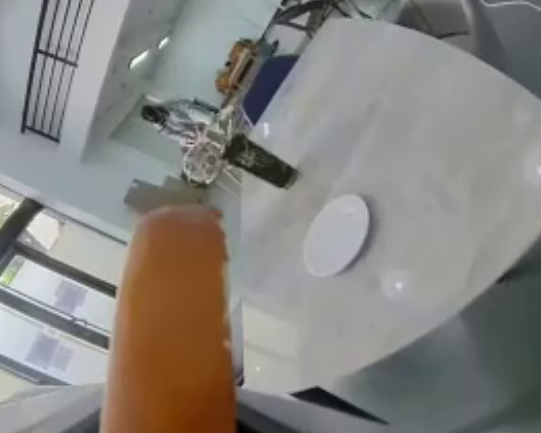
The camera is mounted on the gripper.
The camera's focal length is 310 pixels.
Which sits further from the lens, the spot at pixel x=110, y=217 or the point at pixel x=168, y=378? the spot at pixel x=110, y=217
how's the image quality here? it's a bit soft and low-res, with bright indoor light reflecting off the tabletop.
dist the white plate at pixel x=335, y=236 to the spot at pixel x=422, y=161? 17.7 centimetres
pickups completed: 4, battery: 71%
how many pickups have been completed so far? 4 pickups
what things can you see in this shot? a pale table with a round white dish and a dark cylinder on it, a big orange-brown object up close, a blue chair, windows and some clutter in the back.
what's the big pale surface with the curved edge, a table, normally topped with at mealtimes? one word food
